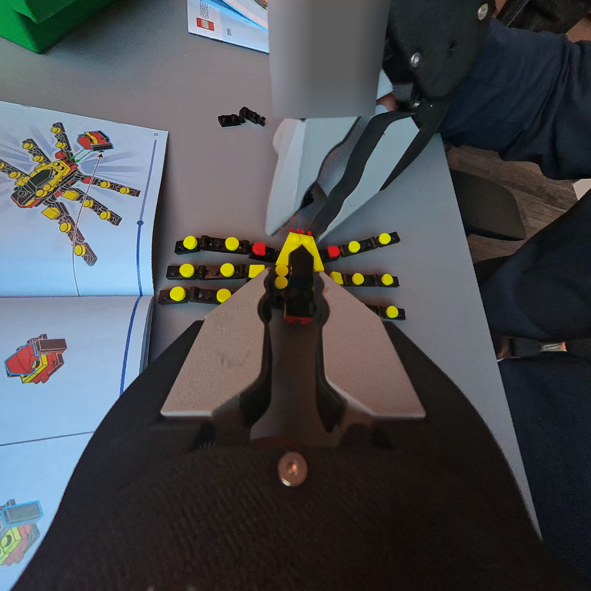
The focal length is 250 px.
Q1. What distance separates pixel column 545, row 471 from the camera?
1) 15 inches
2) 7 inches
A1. 2) 7 inches

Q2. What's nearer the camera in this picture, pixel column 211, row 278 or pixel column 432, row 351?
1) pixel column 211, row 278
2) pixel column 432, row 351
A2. 1) pixel column 211, row 278

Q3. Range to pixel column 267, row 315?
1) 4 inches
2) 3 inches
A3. 1) 4 inches

